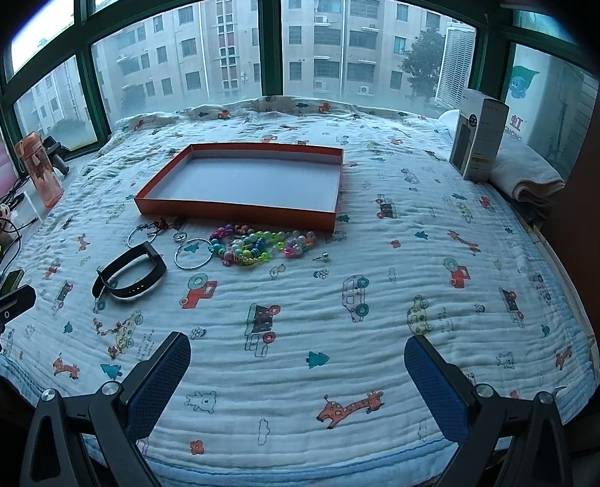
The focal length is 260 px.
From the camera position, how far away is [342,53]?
0.548m

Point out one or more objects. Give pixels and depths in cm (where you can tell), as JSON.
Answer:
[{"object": "empty orange tray", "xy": [236, 210], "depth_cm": 31.1}, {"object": "small stud", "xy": [323, 257], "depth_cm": 27.8}, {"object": "black wristband", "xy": [128, 277], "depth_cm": 26.0}, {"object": "fine gold chain", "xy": [113, 329]}, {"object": "white carton", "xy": [480, 140], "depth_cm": 36.4}]

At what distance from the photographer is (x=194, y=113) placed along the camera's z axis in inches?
24.73

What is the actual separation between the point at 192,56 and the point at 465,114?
0.702 metres

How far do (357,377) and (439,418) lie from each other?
129 millimetres

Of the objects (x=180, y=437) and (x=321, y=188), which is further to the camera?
(x=321, y=188)

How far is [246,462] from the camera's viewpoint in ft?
0.429

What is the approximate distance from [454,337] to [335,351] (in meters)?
0.121

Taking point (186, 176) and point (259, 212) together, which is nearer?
point (259, 212)

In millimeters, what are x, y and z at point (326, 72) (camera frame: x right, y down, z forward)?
(73, -474, 591)

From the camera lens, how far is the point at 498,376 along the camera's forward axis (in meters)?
0.167

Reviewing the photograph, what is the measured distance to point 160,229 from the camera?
12.53 inches

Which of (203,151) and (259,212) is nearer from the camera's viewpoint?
(259,212)

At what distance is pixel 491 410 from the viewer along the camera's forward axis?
0.047 m

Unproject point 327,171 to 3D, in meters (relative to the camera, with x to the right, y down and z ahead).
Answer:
(0.046, -0.121, 0.417)

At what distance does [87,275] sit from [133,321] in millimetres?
131

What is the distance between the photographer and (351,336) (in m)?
0.213

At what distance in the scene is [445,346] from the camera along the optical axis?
0.653 ft
